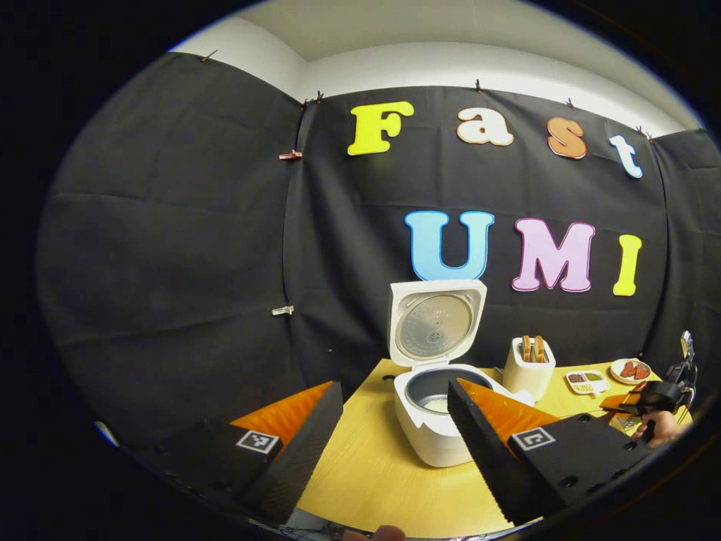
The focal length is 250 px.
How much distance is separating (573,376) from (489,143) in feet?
3.51

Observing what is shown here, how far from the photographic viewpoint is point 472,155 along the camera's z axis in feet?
2.51

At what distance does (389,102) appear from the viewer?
836mm

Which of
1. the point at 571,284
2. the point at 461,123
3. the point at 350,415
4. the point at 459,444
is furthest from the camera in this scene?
the point at 461,123

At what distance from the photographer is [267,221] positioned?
891mm

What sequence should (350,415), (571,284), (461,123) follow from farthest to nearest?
(461,123)
(571,284)
(350,415)

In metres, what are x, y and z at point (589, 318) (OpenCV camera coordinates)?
(0.937, 0.226, 0.630)

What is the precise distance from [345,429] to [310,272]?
70.0 cm

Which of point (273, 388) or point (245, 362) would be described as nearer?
point (245, 362)

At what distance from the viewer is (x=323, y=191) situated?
0.96 m

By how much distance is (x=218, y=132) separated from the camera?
606 mm

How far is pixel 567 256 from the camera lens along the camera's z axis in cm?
66.4

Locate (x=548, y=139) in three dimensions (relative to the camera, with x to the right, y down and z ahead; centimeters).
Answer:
(76.5, -64.6, 62.8)

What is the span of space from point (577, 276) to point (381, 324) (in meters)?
0.84

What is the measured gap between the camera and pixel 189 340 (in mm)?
577

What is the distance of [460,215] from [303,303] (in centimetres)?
75.7

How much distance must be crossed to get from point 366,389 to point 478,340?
471 millimetres

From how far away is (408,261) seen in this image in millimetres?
885

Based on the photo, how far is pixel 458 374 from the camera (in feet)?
1.75

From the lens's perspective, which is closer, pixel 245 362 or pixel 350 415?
pixel 350 415

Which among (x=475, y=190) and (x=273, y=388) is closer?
(x=475, y=190)

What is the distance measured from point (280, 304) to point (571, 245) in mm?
1210

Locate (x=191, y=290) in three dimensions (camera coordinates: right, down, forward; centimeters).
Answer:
(-52.3, 6.4, 60.2)
